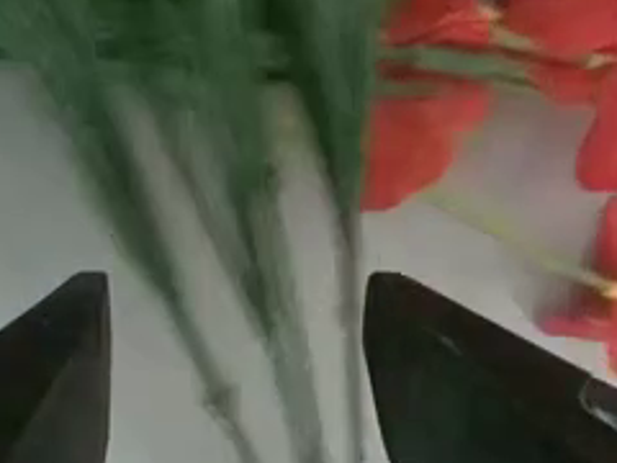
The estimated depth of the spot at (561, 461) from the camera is 69 mm.
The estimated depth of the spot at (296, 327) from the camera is 157 mm.
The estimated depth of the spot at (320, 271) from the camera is 156 mm.
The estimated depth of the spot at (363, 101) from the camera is 125 mm.
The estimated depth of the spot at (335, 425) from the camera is 168 mm.
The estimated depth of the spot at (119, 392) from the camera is 148 mm.
